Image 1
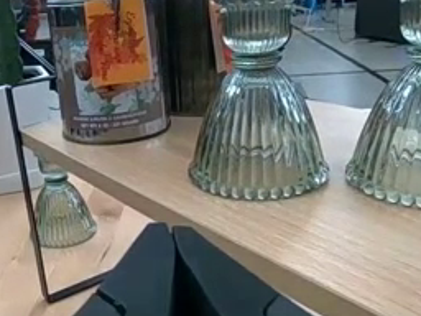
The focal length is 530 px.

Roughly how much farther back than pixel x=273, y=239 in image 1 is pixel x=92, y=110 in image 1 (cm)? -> approximately 11.4cm
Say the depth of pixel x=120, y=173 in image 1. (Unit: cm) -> approximately 29.1cm
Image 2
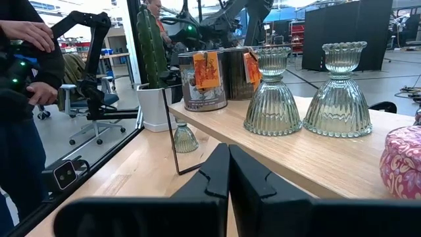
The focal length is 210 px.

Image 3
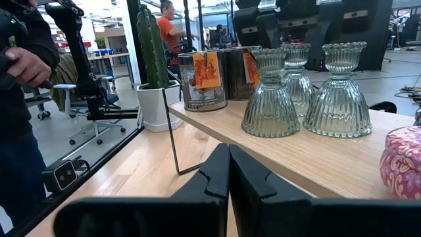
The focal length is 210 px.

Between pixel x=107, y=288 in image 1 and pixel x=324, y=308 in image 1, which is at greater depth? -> pixel x=324, y=308 in image 1
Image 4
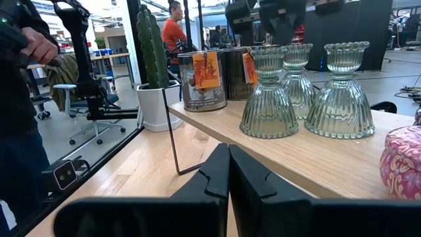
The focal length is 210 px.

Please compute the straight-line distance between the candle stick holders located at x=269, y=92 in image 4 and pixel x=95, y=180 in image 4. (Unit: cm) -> approximately 40.4cm
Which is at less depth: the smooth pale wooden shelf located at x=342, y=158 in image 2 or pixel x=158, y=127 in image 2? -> the smooth pale wooden shelf located at x=342, y=158 in image 2
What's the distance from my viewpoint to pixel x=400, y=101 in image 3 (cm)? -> approximately 292.8cm
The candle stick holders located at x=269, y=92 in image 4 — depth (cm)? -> approximately 24.7cm
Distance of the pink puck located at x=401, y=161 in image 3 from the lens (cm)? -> approximately 11.7cm
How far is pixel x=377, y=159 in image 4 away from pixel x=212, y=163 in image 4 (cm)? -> approximately 17.2cm
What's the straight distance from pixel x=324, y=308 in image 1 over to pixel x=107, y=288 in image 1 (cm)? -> approximately 12.6cm
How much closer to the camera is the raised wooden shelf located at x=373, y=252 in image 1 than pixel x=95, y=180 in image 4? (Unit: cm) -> 24.3cm
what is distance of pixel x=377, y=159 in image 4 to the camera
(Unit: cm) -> approximately 17.8cm
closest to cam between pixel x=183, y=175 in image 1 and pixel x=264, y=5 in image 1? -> pixel x=264, y=5 in image 1
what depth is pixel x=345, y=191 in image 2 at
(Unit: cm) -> approximately 14.5cm
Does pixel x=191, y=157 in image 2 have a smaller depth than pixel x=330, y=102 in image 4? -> no
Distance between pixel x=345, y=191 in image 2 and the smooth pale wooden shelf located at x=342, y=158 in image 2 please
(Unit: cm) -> approximately 4.8cm
